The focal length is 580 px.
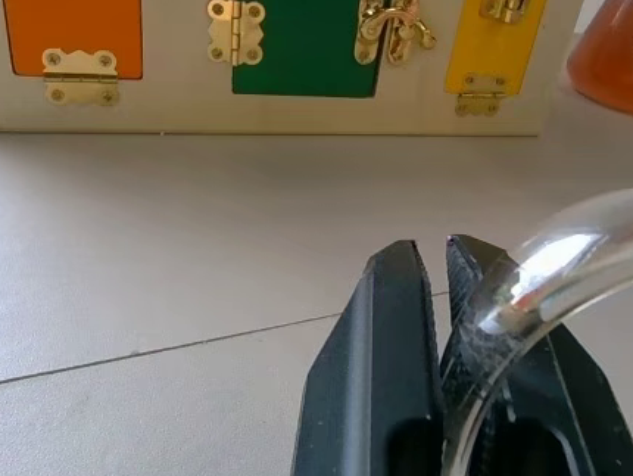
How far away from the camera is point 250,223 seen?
21.0cm

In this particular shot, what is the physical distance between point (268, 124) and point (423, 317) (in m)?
0.208

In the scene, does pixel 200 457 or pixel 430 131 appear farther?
pixel 430 131

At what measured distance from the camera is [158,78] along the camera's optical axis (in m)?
0.240

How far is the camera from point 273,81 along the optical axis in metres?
0.255

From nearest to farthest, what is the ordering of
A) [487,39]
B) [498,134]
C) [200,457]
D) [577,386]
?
[577,386], [200,457], [487,39], [498,134]

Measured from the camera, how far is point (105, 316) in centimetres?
16.6

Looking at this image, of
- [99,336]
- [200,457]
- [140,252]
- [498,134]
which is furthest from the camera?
[498,134]

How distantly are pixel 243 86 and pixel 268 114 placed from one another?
18 millimetres

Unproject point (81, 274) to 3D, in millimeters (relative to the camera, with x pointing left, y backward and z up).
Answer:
(69, -179, -11)

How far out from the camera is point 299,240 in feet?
0.673

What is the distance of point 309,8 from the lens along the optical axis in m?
0.241

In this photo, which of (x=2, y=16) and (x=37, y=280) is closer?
(x=37, y=280)

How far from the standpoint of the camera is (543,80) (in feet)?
0.971

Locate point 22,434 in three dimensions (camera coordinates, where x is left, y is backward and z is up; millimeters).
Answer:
(63, -133, -42)

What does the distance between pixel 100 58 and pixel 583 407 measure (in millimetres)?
222

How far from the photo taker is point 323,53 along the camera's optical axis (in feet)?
0.834

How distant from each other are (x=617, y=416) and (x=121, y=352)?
0.412 ft

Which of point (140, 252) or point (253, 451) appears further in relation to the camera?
point (140, 252)

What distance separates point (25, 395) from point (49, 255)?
0.181 feet

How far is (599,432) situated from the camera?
59 millimetres

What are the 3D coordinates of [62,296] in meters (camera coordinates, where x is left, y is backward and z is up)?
(0.071, -0.170, -0.016)

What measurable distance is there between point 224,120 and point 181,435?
0.157m
